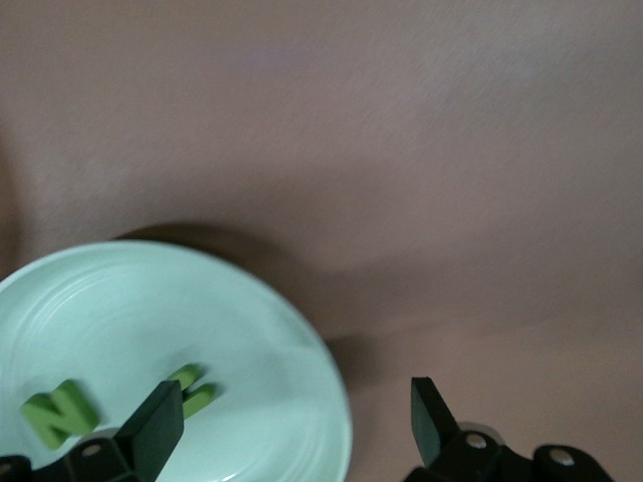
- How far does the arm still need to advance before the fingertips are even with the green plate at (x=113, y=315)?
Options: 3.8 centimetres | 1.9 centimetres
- 3.8 centimetres
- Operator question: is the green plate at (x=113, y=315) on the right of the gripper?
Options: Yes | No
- No
